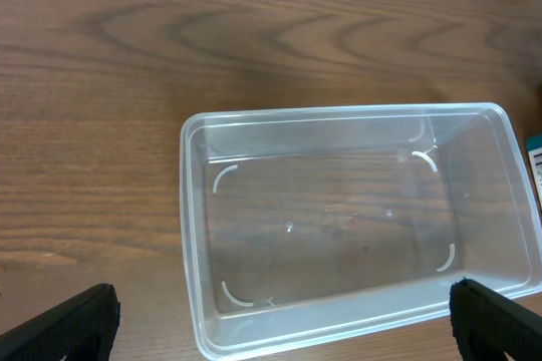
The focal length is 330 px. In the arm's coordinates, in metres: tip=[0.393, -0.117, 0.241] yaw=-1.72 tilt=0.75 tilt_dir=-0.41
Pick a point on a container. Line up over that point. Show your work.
Container: pixel (191, 231)
Where the gripper would land: (235, 276)
Offset right in the image: about -0.039 m
Offset up in the image: about 0.034 m
Image right, in the arm's axes = (cos(yaw), sin(yaw)) = (cos(-1.72), sin(-1.72)) = (-0.149, -0.989)
Image up, in the arm's axes = (-sin(yaw), cos(yaw)) = (0.989, -0.149)
Move = offset right * image right + offset up * image up = -0.039 * (-0.149, -0.989) + 0.034 * (0.989, -0.149) = (0.039, 0.034) m
Goal = tip + move = (0.393, -0.117) + (0.039, 0.034) = (0.432, -0.083) m
Distance to move = sqrt(0.039^2 + 0.034^2) = 0.052 m
Lined up to begin with (within 0.02 m)? 0.052 >= 0.02, so no
